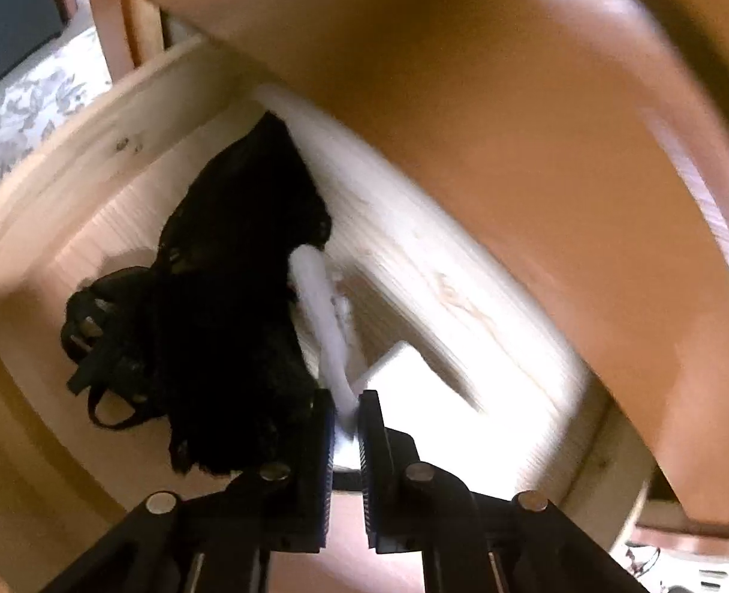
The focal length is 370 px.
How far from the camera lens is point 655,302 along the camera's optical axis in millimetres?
71

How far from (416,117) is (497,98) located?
0.023 m

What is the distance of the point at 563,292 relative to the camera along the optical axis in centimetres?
9.2

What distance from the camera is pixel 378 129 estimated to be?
0.093 metres

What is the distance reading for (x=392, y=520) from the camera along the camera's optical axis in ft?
0.217

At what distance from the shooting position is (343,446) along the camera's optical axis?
0.120 m

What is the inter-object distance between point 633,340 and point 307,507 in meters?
0.096

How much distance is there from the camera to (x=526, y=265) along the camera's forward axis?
3.74 inches

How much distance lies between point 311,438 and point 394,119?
0.281ft

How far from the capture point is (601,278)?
8.0 cm

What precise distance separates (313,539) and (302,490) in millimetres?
13

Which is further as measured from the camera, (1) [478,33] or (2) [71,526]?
(2) [71,526]

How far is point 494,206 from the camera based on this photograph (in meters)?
0.088

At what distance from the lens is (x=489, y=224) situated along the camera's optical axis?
9.4 centimetres

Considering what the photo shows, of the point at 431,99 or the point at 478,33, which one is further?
the point at 431,99

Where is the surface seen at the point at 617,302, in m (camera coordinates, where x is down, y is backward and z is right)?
(0.001, -0.080, 0.067)

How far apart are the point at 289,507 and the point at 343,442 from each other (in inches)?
1.96

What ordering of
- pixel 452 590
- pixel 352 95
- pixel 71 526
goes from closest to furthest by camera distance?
pixel 452 590
pixel 352 95
pixel 71 526

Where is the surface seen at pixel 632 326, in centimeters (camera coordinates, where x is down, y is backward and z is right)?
(0.8, -8.1, 7.4)

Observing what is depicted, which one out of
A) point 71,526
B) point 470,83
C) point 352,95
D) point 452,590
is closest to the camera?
point 452,590

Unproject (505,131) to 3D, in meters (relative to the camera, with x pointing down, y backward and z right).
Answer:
(-0.035, -0.070, 0.031)

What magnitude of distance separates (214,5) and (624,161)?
0.123 meters

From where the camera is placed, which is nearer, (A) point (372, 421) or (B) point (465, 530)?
(B) point (465, 530)
